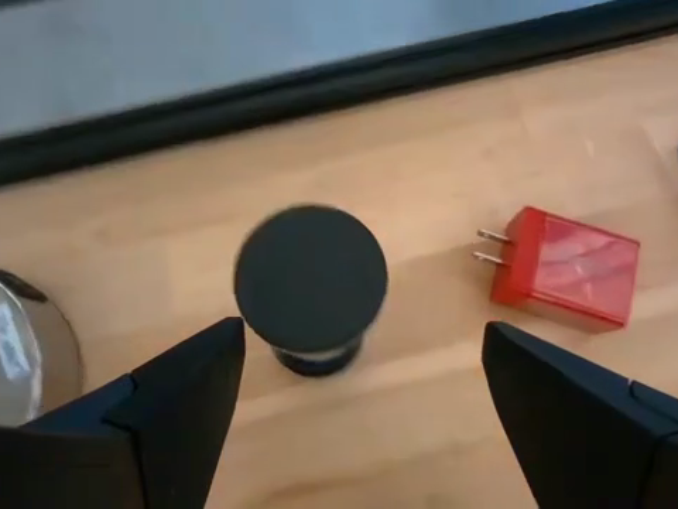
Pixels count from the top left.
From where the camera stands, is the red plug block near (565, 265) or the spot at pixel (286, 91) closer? The red plug block near (565, 265)
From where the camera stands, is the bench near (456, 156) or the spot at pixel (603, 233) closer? The spot at pixel (603, 233)
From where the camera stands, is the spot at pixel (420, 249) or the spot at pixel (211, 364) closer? The spot at pixel (211, 364)
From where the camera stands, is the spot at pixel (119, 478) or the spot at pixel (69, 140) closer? The spot at pixel (119, 478)
